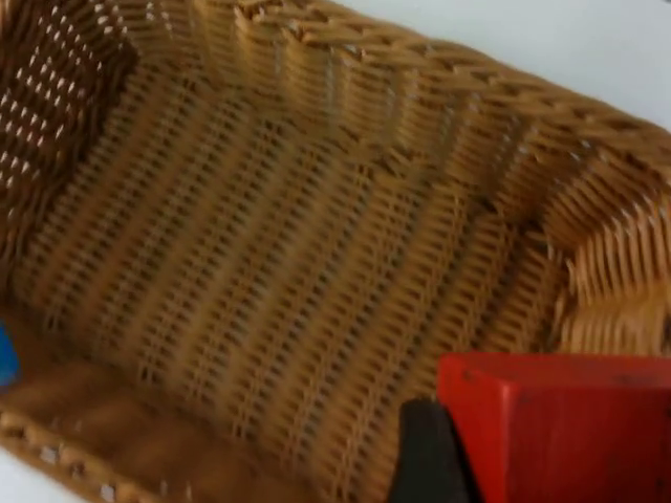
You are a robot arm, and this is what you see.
* **lens-to-red cube seen at (x=555, y=424) distance:** 10 cm
* **the spot at pixel (x=352, y=464) distance to camera:** 26 cm
* **the spot at pixel (x=575, y=243) camera range:** 26 cm
